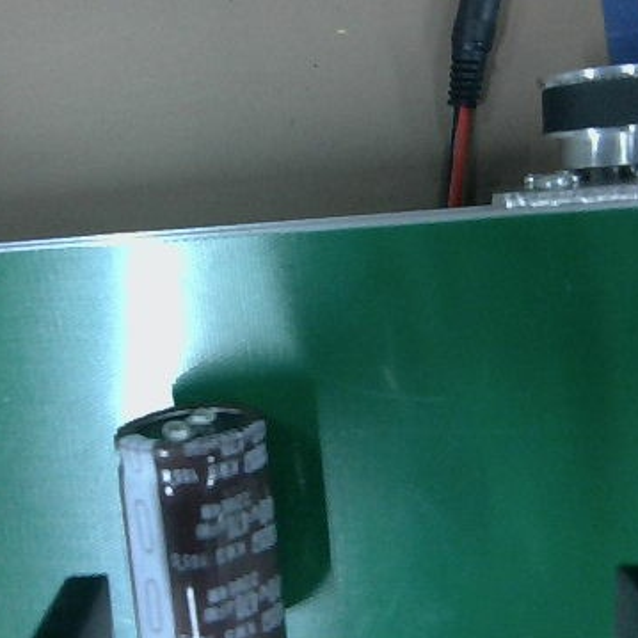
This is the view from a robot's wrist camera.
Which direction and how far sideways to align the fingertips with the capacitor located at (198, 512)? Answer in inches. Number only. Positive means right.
-1.2
